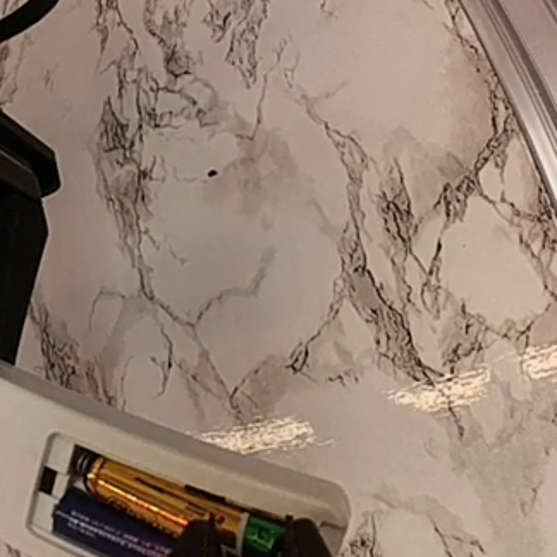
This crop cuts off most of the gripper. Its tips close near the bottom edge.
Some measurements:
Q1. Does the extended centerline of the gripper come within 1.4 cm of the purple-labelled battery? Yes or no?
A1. no

